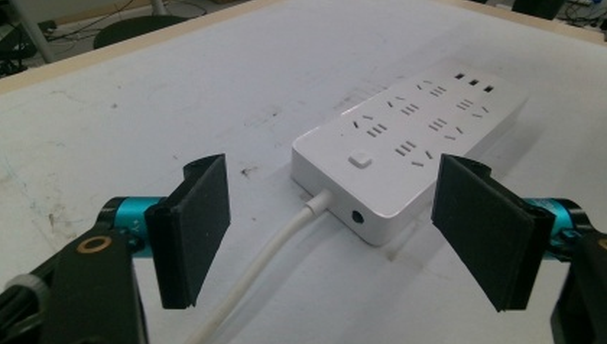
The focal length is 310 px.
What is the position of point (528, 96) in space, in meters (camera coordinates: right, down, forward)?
(0.196, -0.066, 0.271)

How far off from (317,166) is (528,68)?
33.2 cm

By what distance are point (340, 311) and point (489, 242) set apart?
0.107 metres

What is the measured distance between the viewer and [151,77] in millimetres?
327

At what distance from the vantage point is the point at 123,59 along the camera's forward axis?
351mm

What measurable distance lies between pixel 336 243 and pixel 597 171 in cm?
22.7

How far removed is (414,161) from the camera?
0.208m

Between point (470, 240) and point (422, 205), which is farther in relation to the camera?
point (422, 205)

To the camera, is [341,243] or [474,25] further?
[474,25]

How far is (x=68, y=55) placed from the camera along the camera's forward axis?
1.689 metres

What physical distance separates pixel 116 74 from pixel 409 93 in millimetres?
297

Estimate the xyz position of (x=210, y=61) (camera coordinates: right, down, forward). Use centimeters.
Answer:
(-10.6, -12.5, 35.4)

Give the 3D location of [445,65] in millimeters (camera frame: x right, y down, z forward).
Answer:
(138, -103, 303)

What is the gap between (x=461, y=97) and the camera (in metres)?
0.265

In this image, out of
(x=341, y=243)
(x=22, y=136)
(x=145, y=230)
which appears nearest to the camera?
(x=145, y=230)

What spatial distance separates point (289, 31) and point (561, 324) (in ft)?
1.390

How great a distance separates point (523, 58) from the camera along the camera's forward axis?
39.0 centimetres

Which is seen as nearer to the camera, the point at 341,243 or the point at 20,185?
the point at 341,243

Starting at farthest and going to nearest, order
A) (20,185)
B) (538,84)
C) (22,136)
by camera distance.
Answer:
(538,84) → (22,136) → (20,185)

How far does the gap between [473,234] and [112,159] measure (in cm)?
25.0

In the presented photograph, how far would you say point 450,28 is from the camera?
44.8cm

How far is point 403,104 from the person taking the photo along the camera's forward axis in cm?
25.4

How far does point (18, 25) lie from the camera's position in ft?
5.713
